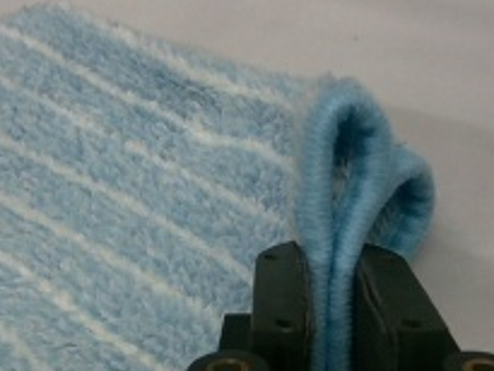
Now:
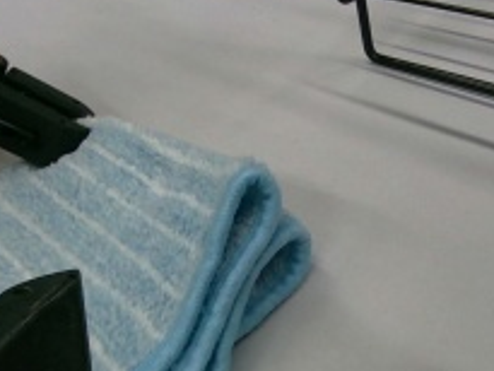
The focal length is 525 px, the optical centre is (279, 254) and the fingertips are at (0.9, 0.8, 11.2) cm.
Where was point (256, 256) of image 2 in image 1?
[369, 224]
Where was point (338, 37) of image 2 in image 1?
out of view
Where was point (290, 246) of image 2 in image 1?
[402, 193]
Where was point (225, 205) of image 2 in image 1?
[317, 155]
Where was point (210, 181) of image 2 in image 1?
[290, 121]
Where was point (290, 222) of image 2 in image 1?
[401, 159]
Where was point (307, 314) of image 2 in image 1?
[448, 277]
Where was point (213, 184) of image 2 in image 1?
[294, 124]
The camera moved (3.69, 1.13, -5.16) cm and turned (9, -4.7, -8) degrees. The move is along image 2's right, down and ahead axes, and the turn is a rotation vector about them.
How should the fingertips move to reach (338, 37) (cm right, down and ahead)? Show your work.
Same point in image 1: out of view, so can't triangulate
Depth ~ 25.5 cm
Right of the camera = (x - centre x) * depth / focal length = (338 - 279) * 25.5 / 525 = 2.9 cm
Down from the camera = (y - centre y) * depth / focal length = (37 - 254) * 25.5 / 525 = -10.5 cm
From the fingertips = (right, down, depth) - fingertips = (2.9, -10.5, 25.5) - (0.9, 0.8, 11.2) = (2.0, -11.3, 14.3) cm
Would closing now pinch that exact spot? no
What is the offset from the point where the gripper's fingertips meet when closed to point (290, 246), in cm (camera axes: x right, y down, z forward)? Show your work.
Same point in image 1: (402, 193)
Lens distortion: small
Without the rotation = (402, 193) rotated by (-9, 4.7, 8) degrees = (450, 296)
Shift in x = 450 - 290 = 160 px
Pixels from centre = 450 - 279 = 171 px
Depth = (focal length * move right - pixels from centre * move ahead) / shift = (525 * 3.69 - 171 * (-5.16)) / 160 = (1937.25 - (-882.36)) / 160 = 2819.61 / 160 = 17.6 cm
Right of the camera = (x - centre x) * depth / focal length = (290 - 279) * 17.6 / 525 = 0.4 cm
Down from the camera = (y - centre y) * depth / focal length = (246 - 254) * 17.6 / 525 = -0.3 cm
From the fingertips = (right, down, depth) - fingertips = (0.4, -0.3, 17.6) - (0.9, 0.8, 11.2) = (-0.5, -1.1, 6.4) cm
Would closing now pinch that exact spot? no
